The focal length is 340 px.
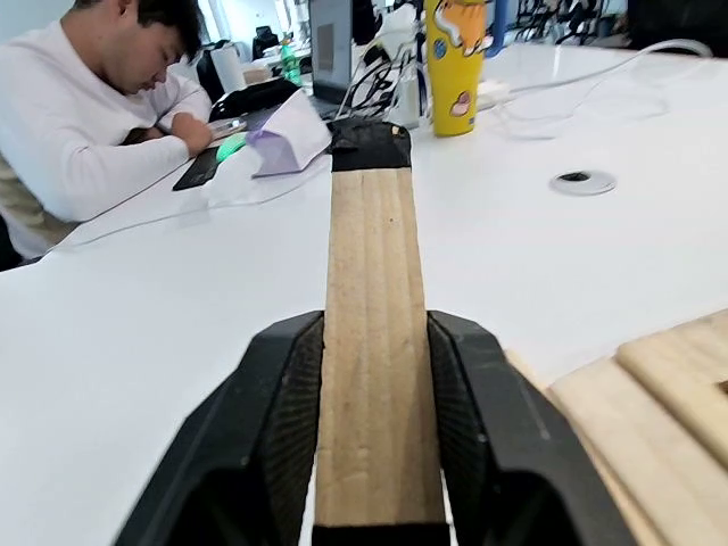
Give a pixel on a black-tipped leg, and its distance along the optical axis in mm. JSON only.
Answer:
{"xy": [370, 226], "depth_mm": 114}

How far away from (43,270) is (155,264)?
160 mm

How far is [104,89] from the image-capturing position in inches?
27.95

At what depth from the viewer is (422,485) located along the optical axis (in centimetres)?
7.3

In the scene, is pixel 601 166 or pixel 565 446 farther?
pixel 601 166

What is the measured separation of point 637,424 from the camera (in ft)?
0.450

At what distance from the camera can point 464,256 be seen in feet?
0.956

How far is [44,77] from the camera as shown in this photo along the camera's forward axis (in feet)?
1.923

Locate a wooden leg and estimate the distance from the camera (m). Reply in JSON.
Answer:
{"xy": [370, 263], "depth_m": 0.106}

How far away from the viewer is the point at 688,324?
0.168m

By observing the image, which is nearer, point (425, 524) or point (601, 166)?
point (425, 524)

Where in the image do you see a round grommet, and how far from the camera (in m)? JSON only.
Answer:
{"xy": [584, 183], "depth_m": 0.344}

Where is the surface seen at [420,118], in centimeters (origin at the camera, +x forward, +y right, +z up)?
(59.5, 8.4, 30.9)

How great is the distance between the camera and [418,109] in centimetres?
58.6

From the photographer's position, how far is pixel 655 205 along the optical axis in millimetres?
300

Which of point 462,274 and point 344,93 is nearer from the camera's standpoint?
point 462,274

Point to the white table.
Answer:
[124,331]

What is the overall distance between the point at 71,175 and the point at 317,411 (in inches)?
26.25

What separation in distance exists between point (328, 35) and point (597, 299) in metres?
0.957

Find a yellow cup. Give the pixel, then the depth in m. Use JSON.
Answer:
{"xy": [452, 68], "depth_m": 0.498}

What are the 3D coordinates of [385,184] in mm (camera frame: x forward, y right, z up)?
(124, 5, 41)

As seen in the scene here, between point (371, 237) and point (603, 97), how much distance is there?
665mm
